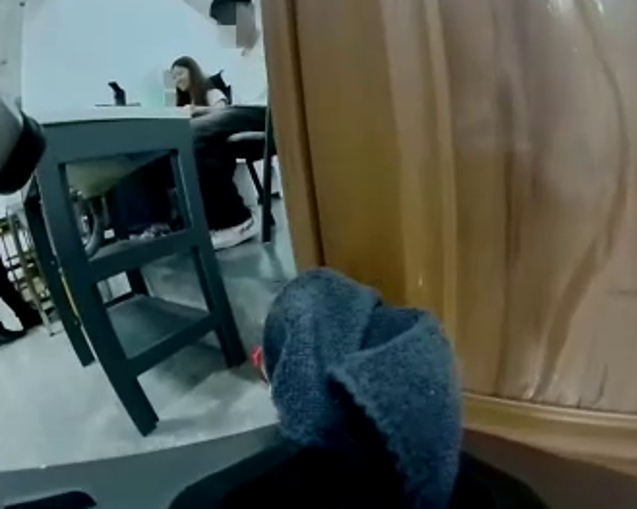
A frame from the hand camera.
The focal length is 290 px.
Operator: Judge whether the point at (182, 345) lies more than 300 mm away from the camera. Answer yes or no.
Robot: yes
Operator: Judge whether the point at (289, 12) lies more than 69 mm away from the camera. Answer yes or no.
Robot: yes
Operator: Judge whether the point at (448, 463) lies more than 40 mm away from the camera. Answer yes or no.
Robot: yes
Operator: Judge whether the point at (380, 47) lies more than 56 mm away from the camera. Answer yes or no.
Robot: yes
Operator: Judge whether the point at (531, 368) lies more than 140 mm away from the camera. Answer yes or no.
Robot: no
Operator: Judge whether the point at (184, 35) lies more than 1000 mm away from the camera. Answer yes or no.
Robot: yes
